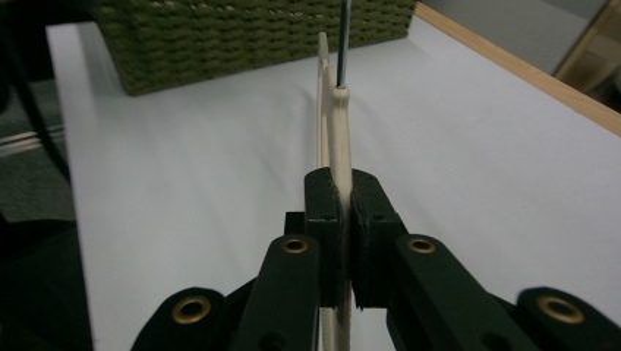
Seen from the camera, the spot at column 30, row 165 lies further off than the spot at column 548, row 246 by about 87 cm.
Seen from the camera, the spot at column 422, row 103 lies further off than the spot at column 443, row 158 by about 5 cm.
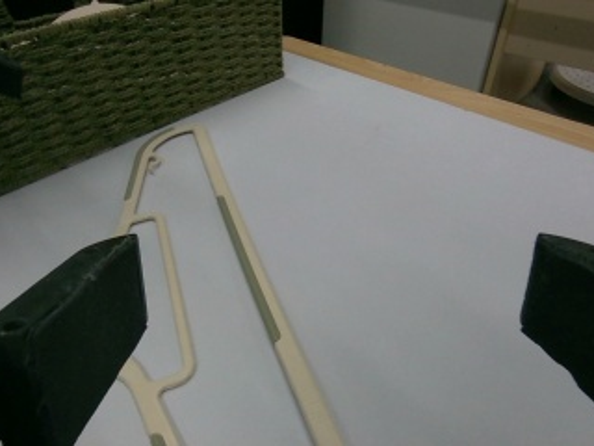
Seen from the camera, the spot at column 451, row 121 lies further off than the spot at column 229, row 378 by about 20 cm.
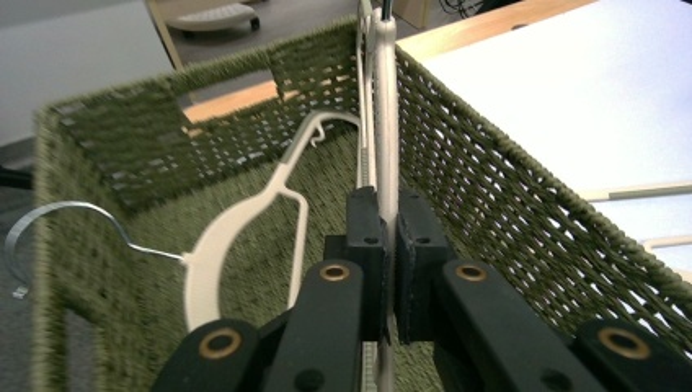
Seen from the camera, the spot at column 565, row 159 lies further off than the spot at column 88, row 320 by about 17 cm.
